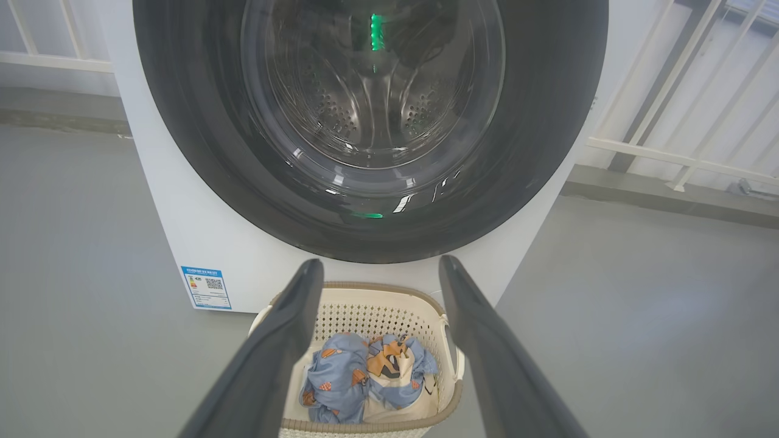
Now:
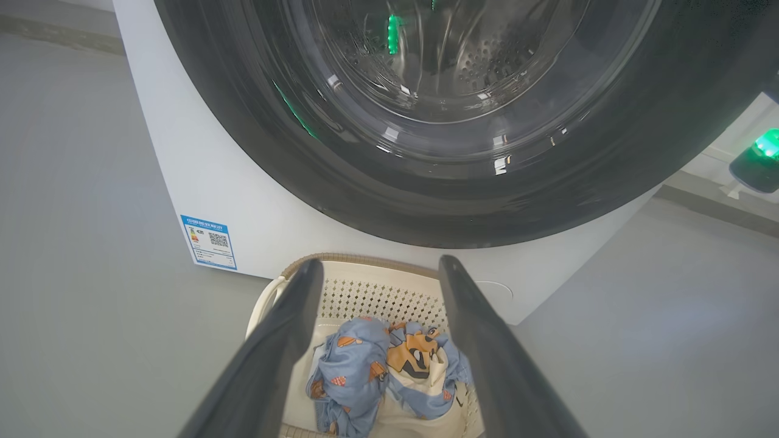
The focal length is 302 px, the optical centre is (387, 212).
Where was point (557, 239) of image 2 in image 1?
[491, 246]
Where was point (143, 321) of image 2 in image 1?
[152, 363]
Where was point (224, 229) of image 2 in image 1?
[218, 273]
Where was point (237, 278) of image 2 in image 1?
[232, 317]
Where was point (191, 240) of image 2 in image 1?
[190, 287]
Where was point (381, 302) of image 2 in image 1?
[359, 320]
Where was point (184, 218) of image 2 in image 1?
[183, 268]
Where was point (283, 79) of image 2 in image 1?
[258, 153]
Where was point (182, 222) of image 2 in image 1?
[182, 272]
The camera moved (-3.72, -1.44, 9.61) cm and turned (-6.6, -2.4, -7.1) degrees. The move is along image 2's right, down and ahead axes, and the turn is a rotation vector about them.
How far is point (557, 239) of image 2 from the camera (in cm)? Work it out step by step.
Same point in image 1: (491, 246)
Lens distortion: small
Without the rotation = (491, 246) rotated by (6.6, 2.4, 7.1) degrees = (501, 225)
Shift in x = 501 − 557 = -56 px
Pixels from centre = 501 − 387 = 114 px
Depth = (focal length × move right − pixels from centre × move ahead) / shift = (302 × (-3.72) − 114 × 9.61) / (-56) = (-1123.44 − 1095.54) / (-56) = -2218.98 / (-56) = 39.6 cm
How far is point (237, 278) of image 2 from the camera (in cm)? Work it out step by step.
Same point in image 1: (232, 317)
Lens distortion: small
Without the rotation = (232, 317) rotated by (6.6, 2.4, 7.1) degrees = (243, 260)
Shift in y = 260 − 278 = -18 px
Pixels from centre = 260 − 212 = 48 px
Depth = (focal length × move down − pixels from centre × move ahead) / shift = (302 × (-1.44) − 48 × 9.61) / (-18) = (-434.88 − 461.28) / (-18) = -896.16 / (-18) = 49.8 cm
